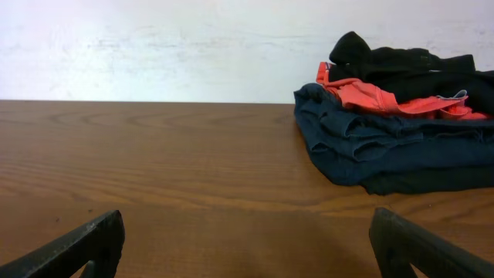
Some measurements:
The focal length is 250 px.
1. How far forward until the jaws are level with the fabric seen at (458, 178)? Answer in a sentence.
Ignoring sideways offset, the fabric seen at (458, 178) is ahead of the fingertips along the approach axis by 0.212 meters.
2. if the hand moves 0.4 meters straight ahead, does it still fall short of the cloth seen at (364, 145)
no
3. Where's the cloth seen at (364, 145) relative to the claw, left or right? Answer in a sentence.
The side of the gripper that the cloth seen at (364, 145) is on is the right.
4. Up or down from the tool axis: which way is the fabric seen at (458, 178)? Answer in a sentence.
To aim directly at the fabric seen at (458, 178), the end effector must shift, in its own frame, down.
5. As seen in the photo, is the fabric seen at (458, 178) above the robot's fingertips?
Yes.
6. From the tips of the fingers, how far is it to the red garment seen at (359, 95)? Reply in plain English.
Straight-line range from the fingertips to the red garment seen at (359, 95): 0.325 meters.
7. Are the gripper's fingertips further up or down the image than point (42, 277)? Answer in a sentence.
In the image, the gripper's fingertips appear further up.
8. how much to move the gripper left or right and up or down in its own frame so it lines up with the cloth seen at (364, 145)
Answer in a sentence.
Aligning the claw with the cloth seen at (364, 145) in the tool frame takes 0.159 meters to the right and 0.076 meters down.
